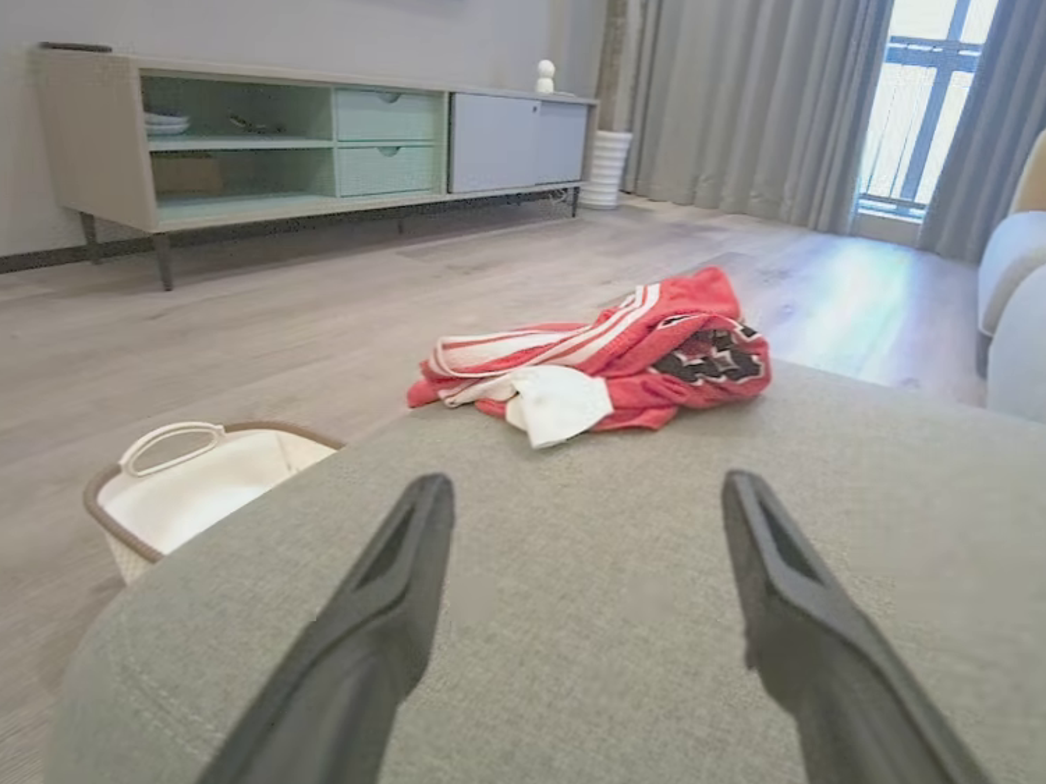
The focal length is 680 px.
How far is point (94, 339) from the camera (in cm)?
134.5
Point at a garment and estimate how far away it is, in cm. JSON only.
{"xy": [667, 351], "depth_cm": 41.0}
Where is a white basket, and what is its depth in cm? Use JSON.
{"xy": [159, 502], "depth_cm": 73.3}
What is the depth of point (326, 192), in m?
1.970
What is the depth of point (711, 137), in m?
3.772
